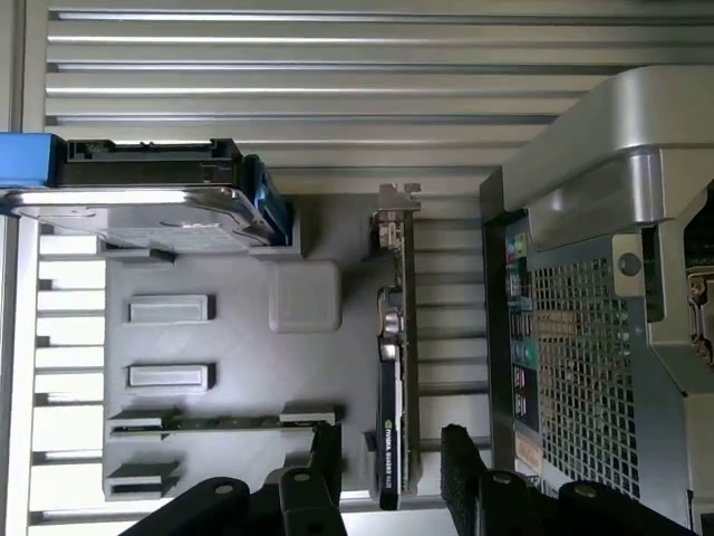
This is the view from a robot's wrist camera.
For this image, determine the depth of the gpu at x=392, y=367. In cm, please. 23.5 cm
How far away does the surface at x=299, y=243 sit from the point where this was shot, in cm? 27.6 cm
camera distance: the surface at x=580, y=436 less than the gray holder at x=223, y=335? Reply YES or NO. YES
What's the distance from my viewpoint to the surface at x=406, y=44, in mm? 335 mm
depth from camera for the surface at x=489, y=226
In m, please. 0.307 m
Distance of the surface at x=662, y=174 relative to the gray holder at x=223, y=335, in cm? 26.4 cm
